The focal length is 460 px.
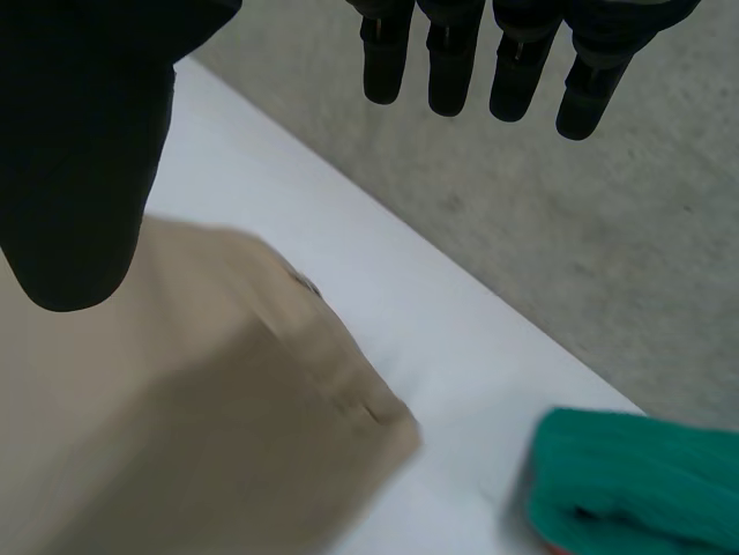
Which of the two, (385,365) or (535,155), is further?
(535,155)

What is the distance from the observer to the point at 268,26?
709 millimetres

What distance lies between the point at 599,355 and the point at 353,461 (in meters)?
0.453

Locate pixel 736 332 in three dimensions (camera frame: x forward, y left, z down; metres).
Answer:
(0.532, -0.438, 0.069)

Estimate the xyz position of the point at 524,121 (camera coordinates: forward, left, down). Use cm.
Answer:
(57.8, -20.3, -19.3)

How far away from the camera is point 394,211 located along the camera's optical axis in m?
0.706

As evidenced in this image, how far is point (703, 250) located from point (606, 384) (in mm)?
213

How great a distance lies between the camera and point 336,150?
722 mm

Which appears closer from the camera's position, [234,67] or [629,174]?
[629,174]

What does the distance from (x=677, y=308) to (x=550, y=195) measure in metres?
0.206

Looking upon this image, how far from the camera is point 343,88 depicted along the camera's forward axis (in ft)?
2.244

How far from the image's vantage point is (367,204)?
673 mm

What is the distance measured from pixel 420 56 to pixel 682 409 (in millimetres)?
583

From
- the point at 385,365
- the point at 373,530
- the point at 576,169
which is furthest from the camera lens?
the point at 576,169

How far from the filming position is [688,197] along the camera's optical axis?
0.517 m

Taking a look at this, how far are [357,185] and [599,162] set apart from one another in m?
0.344

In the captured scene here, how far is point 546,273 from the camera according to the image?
624mm

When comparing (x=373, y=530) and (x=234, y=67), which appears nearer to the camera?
(x=373, y=530)

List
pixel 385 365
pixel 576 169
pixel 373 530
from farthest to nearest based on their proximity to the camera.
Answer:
pixel 576 169
pixel 385 365
pixel 373 530

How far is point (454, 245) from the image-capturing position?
676 millimetres

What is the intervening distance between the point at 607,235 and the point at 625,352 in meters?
0.162

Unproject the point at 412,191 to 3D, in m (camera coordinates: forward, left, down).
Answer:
(0.682, -0.071, -0.123)

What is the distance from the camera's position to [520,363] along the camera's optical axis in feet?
1.756
